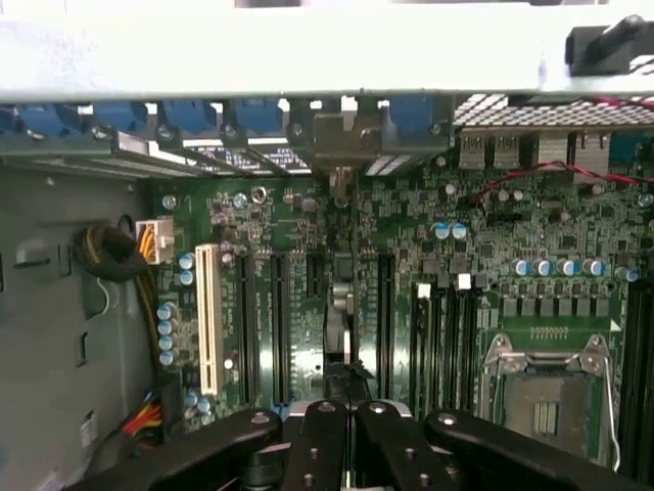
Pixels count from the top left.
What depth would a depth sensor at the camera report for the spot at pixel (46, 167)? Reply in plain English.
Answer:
The spot at pixel (46, 167) sits about 5.9 inches away.
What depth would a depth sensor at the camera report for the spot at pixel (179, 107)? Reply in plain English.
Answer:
The spot at pixel (179, 107) sits about 4.3 inches away.
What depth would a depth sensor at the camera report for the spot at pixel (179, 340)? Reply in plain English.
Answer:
The spot at pixel (179, 340) sits about 9.4 inches away.
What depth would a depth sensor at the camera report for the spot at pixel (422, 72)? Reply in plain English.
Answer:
The spot at pixel (422, 72) sits about 3.1 inches away.
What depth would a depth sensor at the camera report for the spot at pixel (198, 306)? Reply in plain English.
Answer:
The spot at pixel (198, 306) sits about 9.0 inches away.
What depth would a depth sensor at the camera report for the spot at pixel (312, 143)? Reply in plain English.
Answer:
The spot at pixel (312, 143) sits about 4.8 inches away.
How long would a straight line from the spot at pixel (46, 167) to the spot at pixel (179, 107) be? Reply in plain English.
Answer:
It comes to 3.1 inches.
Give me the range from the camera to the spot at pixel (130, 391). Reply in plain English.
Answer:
Depth: 8.8 inches.
